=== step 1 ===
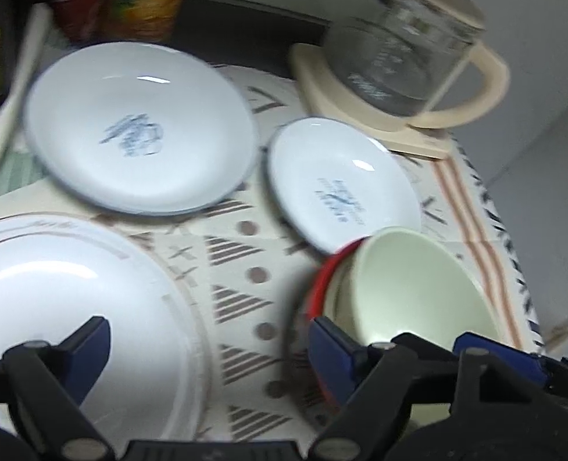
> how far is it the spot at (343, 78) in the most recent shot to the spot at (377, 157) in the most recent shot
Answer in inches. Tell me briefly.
About 3.7 in.
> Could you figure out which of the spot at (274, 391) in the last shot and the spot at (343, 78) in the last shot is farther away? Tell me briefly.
The spot at (343, 78) in the last shot.
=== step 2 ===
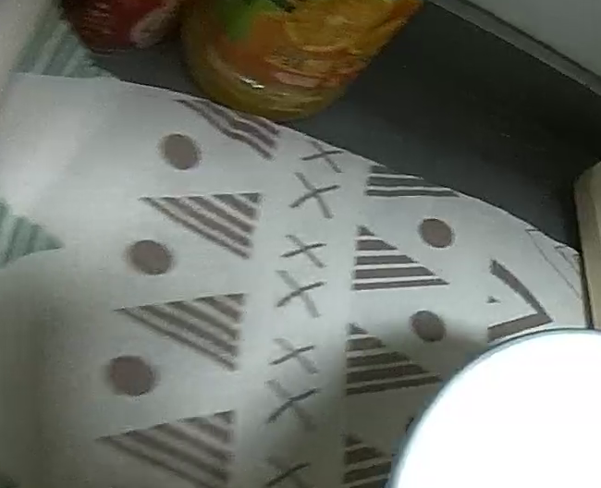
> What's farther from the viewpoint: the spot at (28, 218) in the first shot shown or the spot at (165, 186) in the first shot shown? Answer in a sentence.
The more distant is the spot at (165, 186) in the first shot shown.
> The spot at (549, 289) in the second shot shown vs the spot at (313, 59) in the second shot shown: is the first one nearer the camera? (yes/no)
No
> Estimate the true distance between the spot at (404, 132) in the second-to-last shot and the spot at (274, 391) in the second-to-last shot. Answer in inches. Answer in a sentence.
I get 13.9 in.
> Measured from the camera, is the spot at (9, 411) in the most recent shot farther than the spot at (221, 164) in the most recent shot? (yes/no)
No
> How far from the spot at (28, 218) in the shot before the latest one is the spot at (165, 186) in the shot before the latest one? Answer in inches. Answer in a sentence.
I get 4.9 in.
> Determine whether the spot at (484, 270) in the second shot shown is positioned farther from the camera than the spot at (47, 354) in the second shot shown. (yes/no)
Yes
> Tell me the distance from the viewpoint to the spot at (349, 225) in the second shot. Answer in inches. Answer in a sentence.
It's roughly 11.8 in from the lens.
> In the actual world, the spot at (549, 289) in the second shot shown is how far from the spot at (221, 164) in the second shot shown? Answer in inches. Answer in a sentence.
My estimate is 6.9 in.
